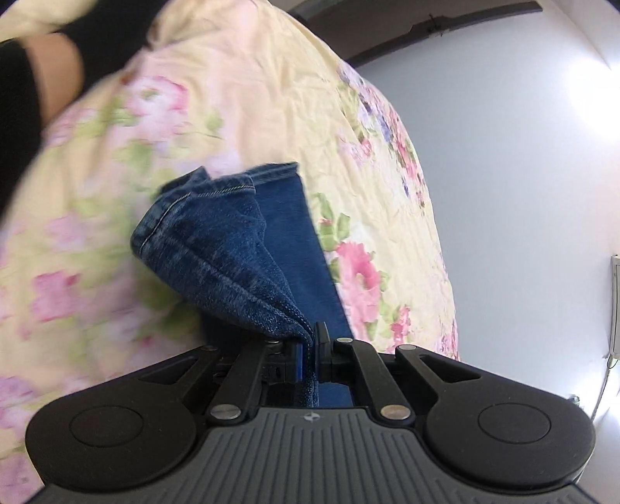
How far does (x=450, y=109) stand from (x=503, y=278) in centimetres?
137.2

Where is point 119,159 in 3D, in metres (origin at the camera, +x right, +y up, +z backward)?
(-0.137, 0.071, -0.163)

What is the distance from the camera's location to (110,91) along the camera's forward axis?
16.3 centimetres

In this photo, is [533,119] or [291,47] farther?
[533,119]

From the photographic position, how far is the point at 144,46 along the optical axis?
0.187m

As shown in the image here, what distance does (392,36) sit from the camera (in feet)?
5.873

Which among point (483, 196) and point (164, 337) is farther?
point (483, 196)

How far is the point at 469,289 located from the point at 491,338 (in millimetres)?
484

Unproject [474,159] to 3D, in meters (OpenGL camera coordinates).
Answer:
(1.225, 0.744, -1.826)

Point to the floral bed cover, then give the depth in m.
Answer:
(240,97), 0.288 m

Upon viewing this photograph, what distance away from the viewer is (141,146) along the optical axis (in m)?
0.181

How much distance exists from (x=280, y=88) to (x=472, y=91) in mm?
2160

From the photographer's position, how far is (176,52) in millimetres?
208

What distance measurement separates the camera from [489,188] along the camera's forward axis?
180.4 centimetres

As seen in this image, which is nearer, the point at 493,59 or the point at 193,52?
the point at 193,52

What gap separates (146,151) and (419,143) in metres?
2.234

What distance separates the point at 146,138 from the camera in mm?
184

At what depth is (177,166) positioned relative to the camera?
0.215 metres

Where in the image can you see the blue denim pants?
[217,248]
